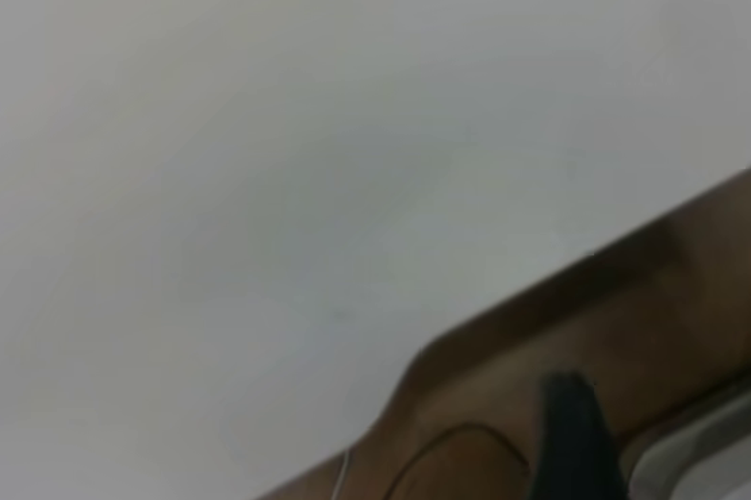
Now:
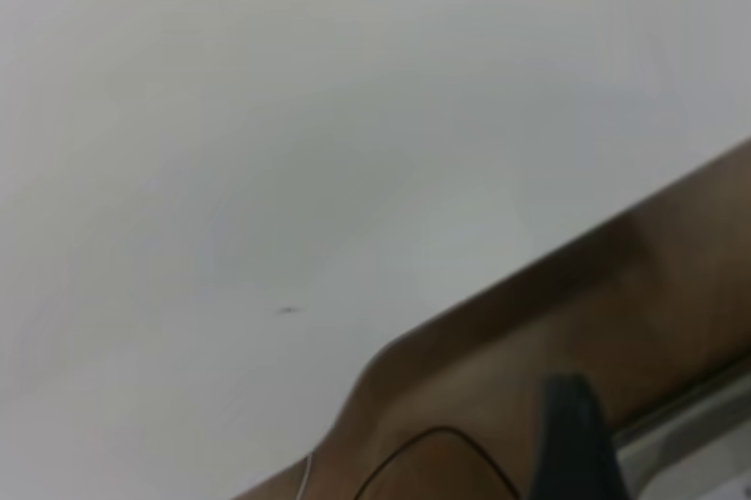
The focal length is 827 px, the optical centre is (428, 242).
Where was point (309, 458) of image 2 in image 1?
[347, 452]
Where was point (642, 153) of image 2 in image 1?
[680, 157]
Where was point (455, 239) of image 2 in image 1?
[494, 240]
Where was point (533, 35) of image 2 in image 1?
[574, 40]
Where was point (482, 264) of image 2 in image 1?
[520, 264]
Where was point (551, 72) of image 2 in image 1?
[591, 76]
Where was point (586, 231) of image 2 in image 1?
[623, 234]
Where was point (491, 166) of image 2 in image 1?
[530, 169]
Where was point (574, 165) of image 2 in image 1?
[612, 168]
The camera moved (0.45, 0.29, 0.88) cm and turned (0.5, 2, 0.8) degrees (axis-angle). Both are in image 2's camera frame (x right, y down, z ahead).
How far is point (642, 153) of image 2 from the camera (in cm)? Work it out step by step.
In image 1: (680, 157)
Lens distortion: small
Without the rotation = (680, 157) rotated by (-0.5, -2, -0.8) degrees = (647, 162)
Disparity in y = 162 - 153 = 9 px, too small to triangulate
Depth by eye ≈ 35.8 cm
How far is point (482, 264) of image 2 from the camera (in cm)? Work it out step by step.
In image 1: (520, 264)
Lens distortion: small
Without the rotation = (520, 264) rotated by (-0.5, -2, -0.8) degrees = (491, 270)
Disparity in x = 491 - 482 = 9 px, too small to triangulate
Depth by eye ≈ 34.8 cm
